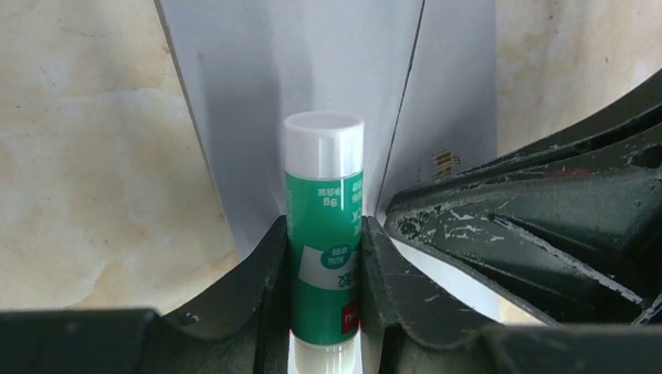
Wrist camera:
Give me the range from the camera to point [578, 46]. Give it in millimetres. about 199 mm
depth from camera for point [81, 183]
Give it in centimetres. about 11.9 cm
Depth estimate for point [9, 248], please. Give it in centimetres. about 11.6 cm
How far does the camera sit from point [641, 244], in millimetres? about 144 mm
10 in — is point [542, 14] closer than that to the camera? yes
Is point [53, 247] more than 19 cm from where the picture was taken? no
